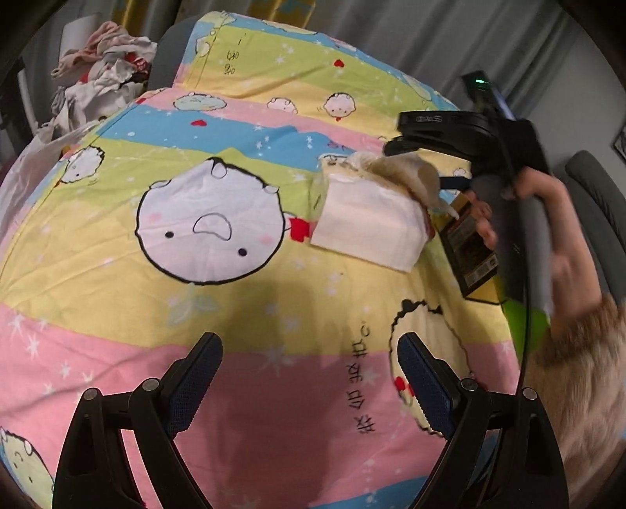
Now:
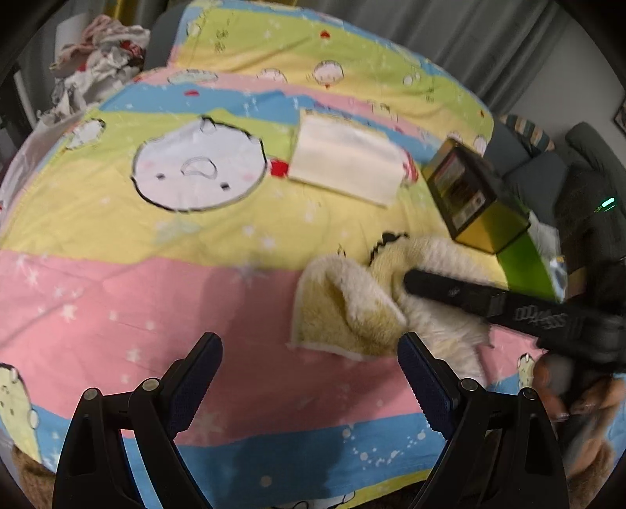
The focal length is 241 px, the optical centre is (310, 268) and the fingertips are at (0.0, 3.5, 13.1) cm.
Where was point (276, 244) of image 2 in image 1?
[301, 326]
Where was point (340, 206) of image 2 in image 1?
[362, 276]
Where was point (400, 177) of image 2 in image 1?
[422, 242]
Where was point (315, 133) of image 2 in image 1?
[342, 196]
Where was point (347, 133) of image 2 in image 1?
[372, 194]
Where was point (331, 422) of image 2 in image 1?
[356, 493]
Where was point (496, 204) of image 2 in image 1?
[509, 265]
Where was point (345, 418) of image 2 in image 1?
[369, 487]
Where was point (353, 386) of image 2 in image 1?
[377, 460]
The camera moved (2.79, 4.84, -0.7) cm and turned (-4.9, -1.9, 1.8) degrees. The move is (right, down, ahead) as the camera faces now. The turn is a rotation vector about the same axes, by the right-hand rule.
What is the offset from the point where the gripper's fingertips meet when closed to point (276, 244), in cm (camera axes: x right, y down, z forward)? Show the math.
Same point in image 1: (301, 326)
Lens distortion: small
Without the rotation = (301, 326) rotated by (4.9, 1.9, -1.8) degrees = (311, 305)
Shift in y = 305 - 244 = 61 px
Pixels from centre = 305 - 268 = 37 px
Depth = (focal length * move down - pixels from centre * move ahead) / shift = (241 * 4.84 - 37 * (-0.7)) / 61 = (1166.44 - (-25.9)) / 61 = 1192.34 / 61 = 19.5 cm
Right of the camera = (x - centre x) * depth / focal length = (276 - 310) * 19.5 / 241 = -2.8 cm
Down from the camera = (y - centre y) * depth / focal length = (244 - 268) * 19.5 / 241 = -1.9 cm
Offset = (right, down, depth) - fingertips = (-2.8, -1.9, 19.5) - (0.0, 3.5, 13.1) = (-2.8, -5.4, 6.4) cm
Would the fingertips close on that exact spot? no
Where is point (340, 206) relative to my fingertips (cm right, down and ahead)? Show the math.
Same point in image 1: (362, 276)
Lens distortion: small
Without the rotation = (362, 276) rotated by (4.9, 1.9, -1.8) degrees = (370, 254)
Shift in y = 254 - 206 = 48 px
Pixels from centre = 254 - 268 = -14 px
Depth = (focal length * move down - pixels from centre * move ahead) / shift = (241 * 4.84 - (-14) * (-0.7)) / 48 = (1166.44 - 9.8) / 48 = 1156.64 / 48 = 24.1 cm
Right of the camera = (x - centre x) * depth / focal length = (340 - 310) * 24.1 / 241 = 3.0 cm
Down from the camera = (y - centre y) * depth / focal length = (206 - 268) * 24.1 / 241 = -6.2 cm
Offset = (right, down, depth) - fingertips = (3.0, -6.2, 24.1) - (0.0, 3.5, 13.1) = (3.0, -9.7, 11.0) cm
Would the fingertips close on that exact spot? no
